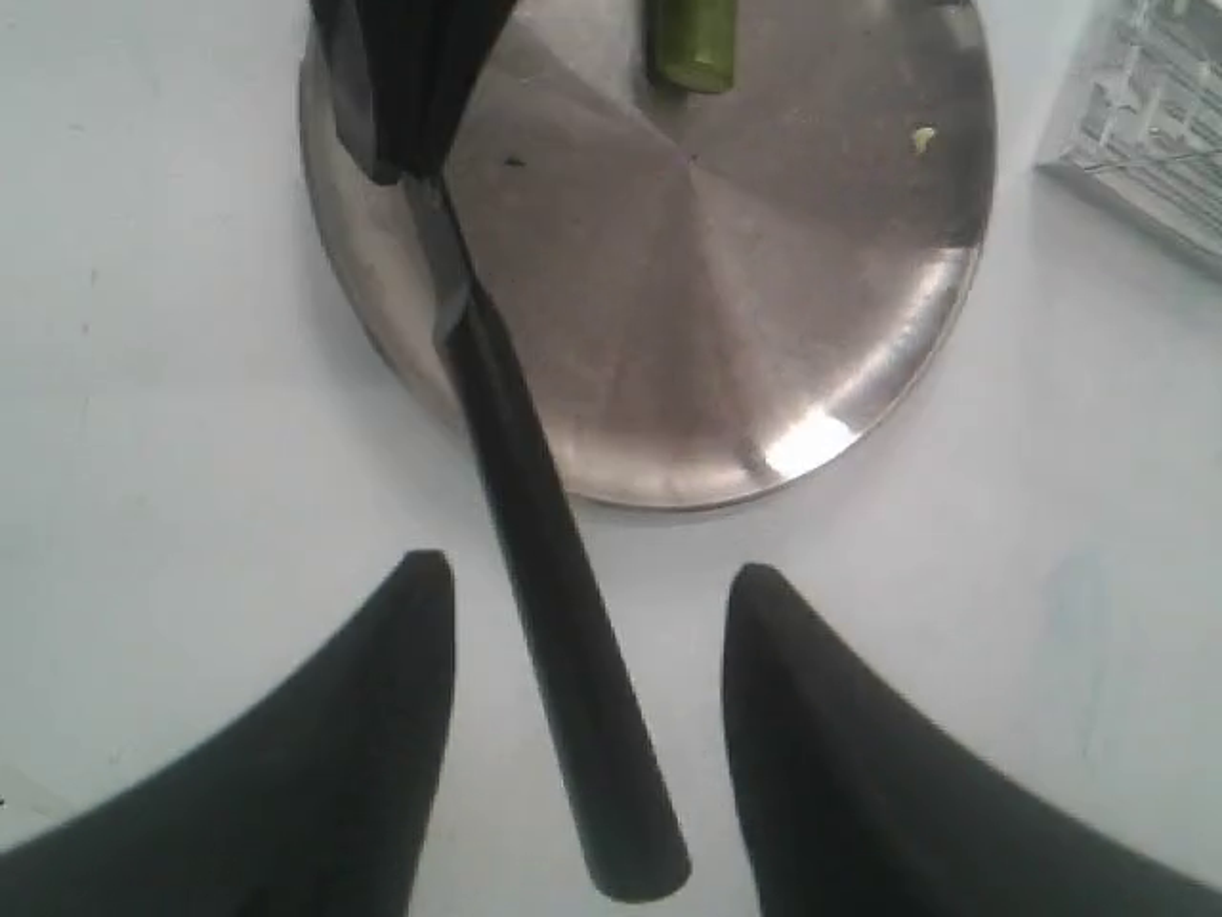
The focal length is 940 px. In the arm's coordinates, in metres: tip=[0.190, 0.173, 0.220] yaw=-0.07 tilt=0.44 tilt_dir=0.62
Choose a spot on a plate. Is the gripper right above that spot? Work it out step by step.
Plate: pixel (724, 249)
Going straight down, the gripper lands at: (380, 461)
Error right in the picture ≈ 0.117 m
Error up in the picture ≈ 0.075 m
Picture right, in the arm's axes = (cos(yaw), sin(yaw)) = (cos(-0.07), sin(-0.07)) = (0.998, -0.070)
Picture up, in the arm's axes = (-sin(yaw), cos(yaw)) = (0.070, 0.998)
Move = error right × picture right + error up × picture up = 0.117 × (0.998, -0.070) + 0.075 × (0.070, 0.998) = (0.122, 0.067) m
New position = tip + move = (0.190, 0.173) + (0.122, 0.067) = (0.312, 0.240) m
Length of the move = √(0.122² + 0.067²) = 0.139 m
Lined up (within 0.02 m)? 0.139 ≥ 0.02, so no
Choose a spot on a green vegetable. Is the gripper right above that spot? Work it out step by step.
Green vegetable: pixel (690, 41)
Going straight down, the gripper lands at: (380, 461)
Error right in the picture ≈ 0.093 m
Error up in the picture ≈ 0.140 m
Picture right, in the arm's axes = (cos(yaw), sin(yaw)) = (cos(-0.07), sin(-0.07)) = (0.998, -0.070)
Picture up, in the arm's axes = (-sin(yaw), cos(yaw)) = (0.070, 0.998)
Move = error right × picture right + error up × picture up = 0.093 × (0.998, -0.070) + 0.140 × (0.070, 0.998) = (0.103, 0.133) m
New position = tip + move = (0.190, 0.173) + (0.103, 0.133) = (0.293, 0.306) m
Length of the move = √(0.103² + 0.133²) = 0.168 m
Lined up (within 0.02 m)? 0.168 ≥ 0.02, so no
